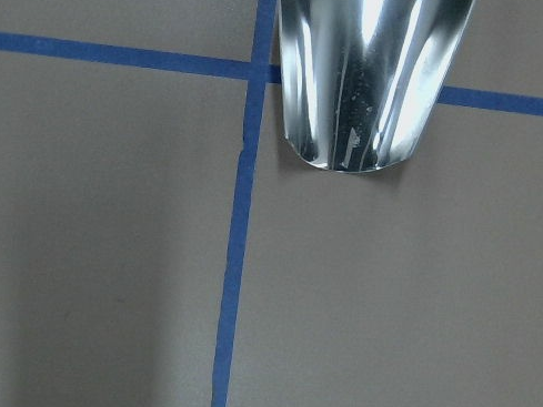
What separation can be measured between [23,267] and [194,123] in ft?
0.419

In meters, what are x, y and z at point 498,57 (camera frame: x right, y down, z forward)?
(0.126, -0.082, 0.296)

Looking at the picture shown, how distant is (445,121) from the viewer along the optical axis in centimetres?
29.6

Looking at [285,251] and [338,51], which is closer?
[338,51]

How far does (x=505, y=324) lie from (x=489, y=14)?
0.577 feet

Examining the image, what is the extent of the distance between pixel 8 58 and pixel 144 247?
13.0cm

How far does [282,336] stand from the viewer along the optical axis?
296 millimetres

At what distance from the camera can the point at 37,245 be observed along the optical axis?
0.285 m

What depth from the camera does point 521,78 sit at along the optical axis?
0.976 ft

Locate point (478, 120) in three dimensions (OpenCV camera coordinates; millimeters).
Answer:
(116, -47, 297)

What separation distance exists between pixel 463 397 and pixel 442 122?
0.161m

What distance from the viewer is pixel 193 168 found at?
0.948 ft

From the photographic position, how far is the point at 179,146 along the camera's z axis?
288 millimetres

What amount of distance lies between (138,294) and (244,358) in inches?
2.84

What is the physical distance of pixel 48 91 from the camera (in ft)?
0.926

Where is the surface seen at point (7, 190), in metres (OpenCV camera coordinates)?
(-0.149, -0.008, 0.283)

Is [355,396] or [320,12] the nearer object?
[320,12]

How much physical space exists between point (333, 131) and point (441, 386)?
0.162 meters

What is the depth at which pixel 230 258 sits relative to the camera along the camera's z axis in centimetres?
29.2

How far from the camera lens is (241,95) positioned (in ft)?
0.948

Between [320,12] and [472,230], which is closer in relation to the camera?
[320,12]
